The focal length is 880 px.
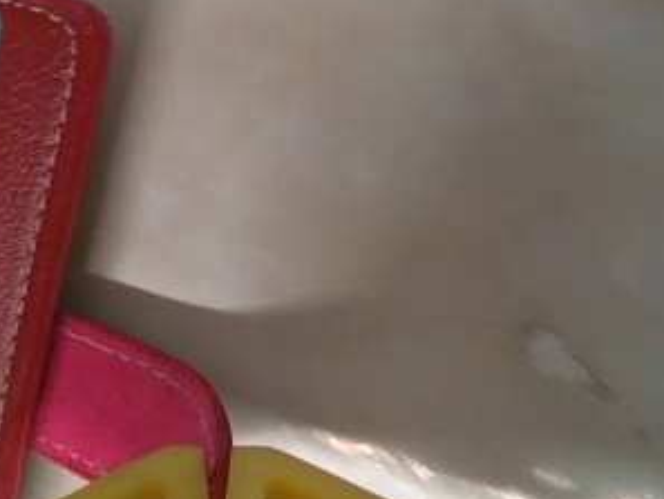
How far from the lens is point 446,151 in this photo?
0.11 meters

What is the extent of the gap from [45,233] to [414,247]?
46 millimetres

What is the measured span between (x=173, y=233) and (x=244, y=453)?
0.122ft

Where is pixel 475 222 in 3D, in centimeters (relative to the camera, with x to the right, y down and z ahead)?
(1.7, -0.3, 11.0)

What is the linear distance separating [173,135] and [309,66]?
2.0cm

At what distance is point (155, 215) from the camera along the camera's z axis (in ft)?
0.38

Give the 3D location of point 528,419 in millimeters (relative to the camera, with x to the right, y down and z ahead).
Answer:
(24, 21, 115)

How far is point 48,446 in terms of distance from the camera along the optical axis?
12.0 centimetres

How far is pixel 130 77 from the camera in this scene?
4.43 inches

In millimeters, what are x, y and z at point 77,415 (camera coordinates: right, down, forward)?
(-34, 22, 118)

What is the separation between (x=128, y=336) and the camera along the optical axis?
118 millimetres

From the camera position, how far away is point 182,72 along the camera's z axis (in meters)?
0.11

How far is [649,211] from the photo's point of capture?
4.20 inches

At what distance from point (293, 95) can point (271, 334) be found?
1.25 inches

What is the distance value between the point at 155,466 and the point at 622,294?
0.192 feet

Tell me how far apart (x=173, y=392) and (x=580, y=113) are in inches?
2.38

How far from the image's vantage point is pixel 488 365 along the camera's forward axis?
0.11 meters

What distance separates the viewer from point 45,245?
0.11 metres
